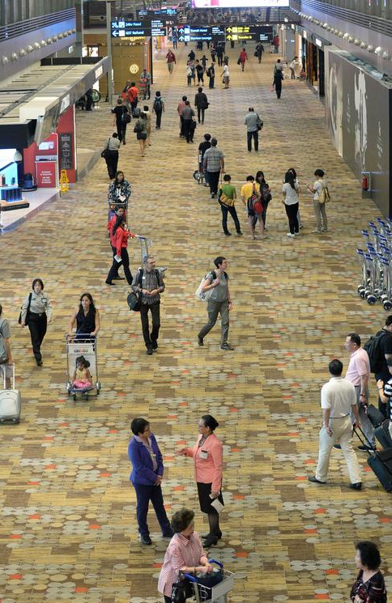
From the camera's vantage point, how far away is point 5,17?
1232 inches

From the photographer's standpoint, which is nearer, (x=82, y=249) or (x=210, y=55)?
(x=82, y=249)

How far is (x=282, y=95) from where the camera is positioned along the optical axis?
54460 millimetres

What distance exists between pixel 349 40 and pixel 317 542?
93.9 ft

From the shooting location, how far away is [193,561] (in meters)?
8.40

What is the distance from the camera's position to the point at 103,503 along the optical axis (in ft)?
37.5

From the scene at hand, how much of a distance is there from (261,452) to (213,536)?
2.43 meters

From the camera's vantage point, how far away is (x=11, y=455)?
12.8 meters

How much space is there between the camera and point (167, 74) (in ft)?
214

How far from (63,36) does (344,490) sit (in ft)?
116

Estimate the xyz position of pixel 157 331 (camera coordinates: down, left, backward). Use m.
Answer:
(0.39, 0.50, -16.35)

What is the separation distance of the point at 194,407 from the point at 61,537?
12.4 ft

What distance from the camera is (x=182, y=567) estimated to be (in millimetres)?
8319

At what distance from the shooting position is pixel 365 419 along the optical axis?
12.4 m

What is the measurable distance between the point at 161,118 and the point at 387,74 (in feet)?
60.4

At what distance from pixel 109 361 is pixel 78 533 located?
5.54 metres

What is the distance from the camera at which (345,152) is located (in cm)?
3454

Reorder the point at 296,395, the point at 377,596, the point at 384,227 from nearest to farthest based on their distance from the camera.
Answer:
the point at 377,596
the point at 296,395
the point at 384,227

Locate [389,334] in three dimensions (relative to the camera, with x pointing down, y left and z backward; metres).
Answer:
(0.34, -1.97, -12.73)

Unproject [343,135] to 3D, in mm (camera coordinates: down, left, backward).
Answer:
(-4587, -4086, -34740)

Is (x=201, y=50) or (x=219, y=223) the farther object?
(x=201, y=50)

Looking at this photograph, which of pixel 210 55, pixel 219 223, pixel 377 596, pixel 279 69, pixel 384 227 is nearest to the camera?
pixel 377 596

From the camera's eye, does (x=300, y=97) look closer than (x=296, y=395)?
No
